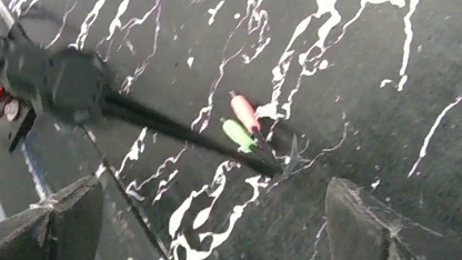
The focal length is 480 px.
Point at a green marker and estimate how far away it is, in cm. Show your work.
Pixel: (234, 131)
Opposite edges: (226, 121), (252, 150)
Size in pixels = √((252 - 226)² + (150 - 121)²) = 39 px
Physical size ≈ 2.2 cm
Depth = focal length × physical size / size in pixels = 480 × 2.2 / 39 = 27.1 cm
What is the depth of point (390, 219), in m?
0.11
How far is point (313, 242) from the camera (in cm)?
23.0
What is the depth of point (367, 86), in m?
0.23
